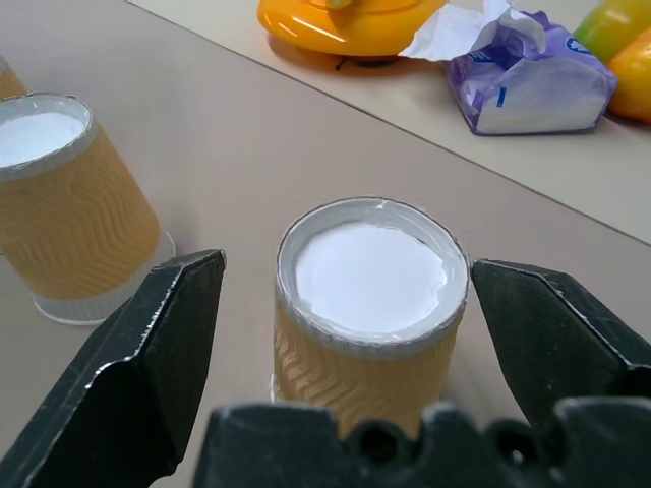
Query: Does point column 558, row 348 appear deeper in the image than point column 404, row 351?
Result: no
Query: Which of these two is further from the camera: point column 254, row 153, point column 219, row 39?
Result: point column 219, row 39
Query: Which one is more distant from the lens: point column 327, row 77 or point column 479, row 192?
Result: point column 327, row 77
Query: dist point column 404, row 351 to point column 219, row 39? Spell it out.
Result: four hundred twenty-one millimetres
Query: If you measured straight from point column 633, row 47 to point column 558, row 348 with a ruler, what would you get? Spell it out.
Result: three hundred thirty-seven millimetres
Query: I'd like the distance from the camera to point column 633, row 47. Spell it out.
Result: two hundred ninety-six millimetres
Query: What is the direct line distance between point column 327, row 77 and point column 479, row 192? Spell it out.
Result: one hundred eighty-four millimetres
